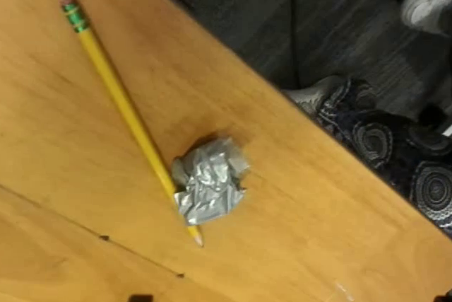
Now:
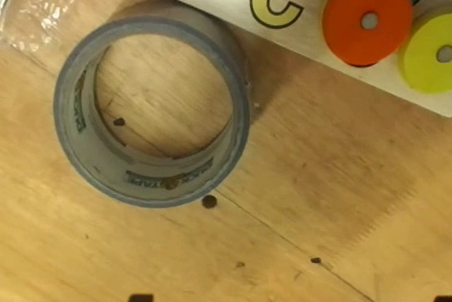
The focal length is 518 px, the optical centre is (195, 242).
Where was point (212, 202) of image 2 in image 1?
out of view
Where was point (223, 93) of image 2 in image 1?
out of view
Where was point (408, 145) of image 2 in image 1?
out of view
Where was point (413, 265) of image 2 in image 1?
out of view
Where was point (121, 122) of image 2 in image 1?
out of view
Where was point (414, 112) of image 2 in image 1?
out of view
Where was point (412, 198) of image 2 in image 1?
out of view
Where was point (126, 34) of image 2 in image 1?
out of view
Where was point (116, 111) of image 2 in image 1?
out of view
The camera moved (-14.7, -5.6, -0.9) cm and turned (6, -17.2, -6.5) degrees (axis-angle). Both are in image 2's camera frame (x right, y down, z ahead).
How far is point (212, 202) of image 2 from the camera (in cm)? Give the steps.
In image 1: out of view, so can't triangulate
Depth ≈ 30.9 cm
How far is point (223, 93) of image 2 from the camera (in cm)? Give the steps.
In image 1: out of view, so can't triangulate
Depth ≈ 27.4 cm
